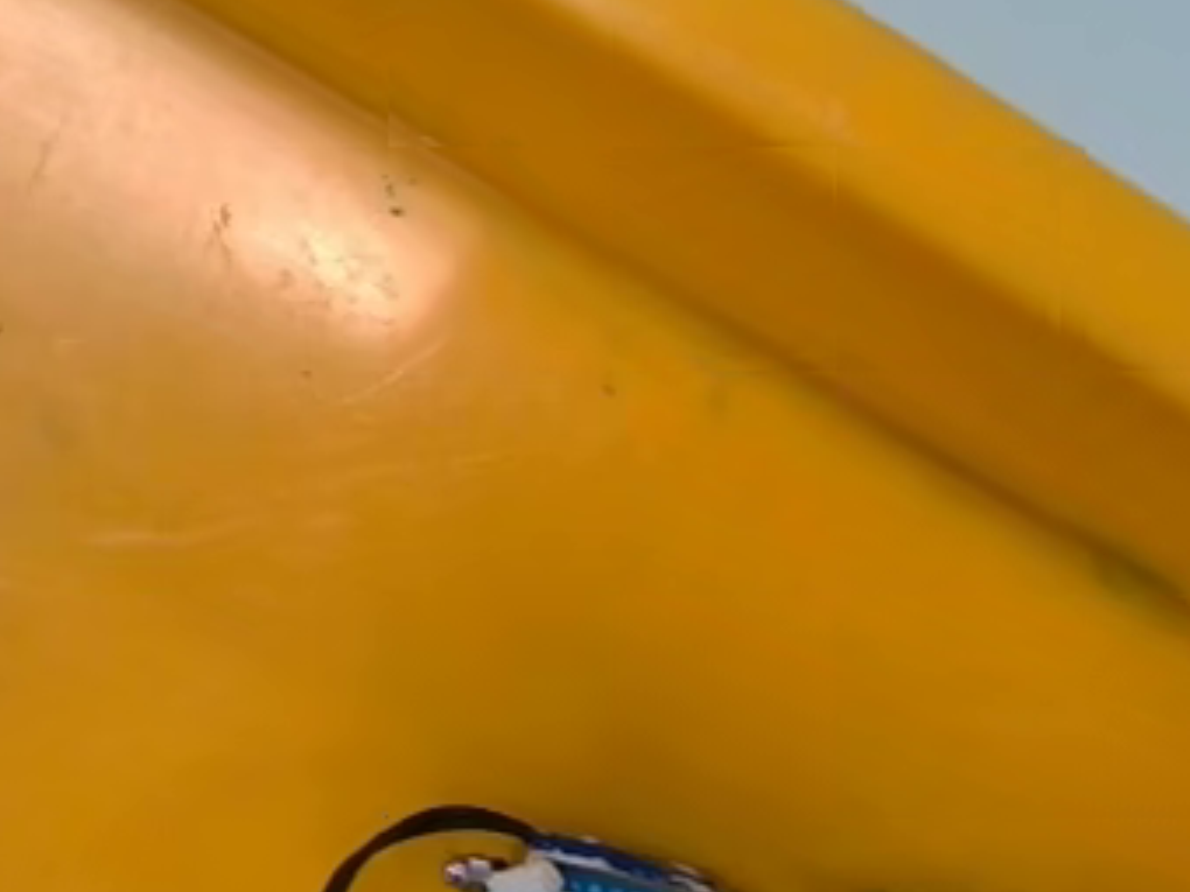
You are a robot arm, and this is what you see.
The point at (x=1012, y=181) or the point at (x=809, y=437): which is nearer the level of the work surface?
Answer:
point at (x=809, y=437)
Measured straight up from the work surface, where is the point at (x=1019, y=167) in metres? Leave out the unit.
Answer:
0.068
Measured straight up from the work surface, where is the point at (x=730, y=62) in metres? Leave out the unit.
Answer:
0.068
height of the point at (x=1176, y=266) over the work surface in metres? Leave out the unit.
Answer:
0.068
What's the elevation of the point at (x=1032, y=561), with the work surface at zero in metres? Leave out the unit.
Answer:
0.000
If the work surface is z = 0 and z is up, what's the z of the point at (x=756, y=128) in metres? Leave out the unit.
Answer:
0.066
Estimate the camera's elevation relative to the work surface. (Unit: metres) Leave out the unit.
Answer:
0.194
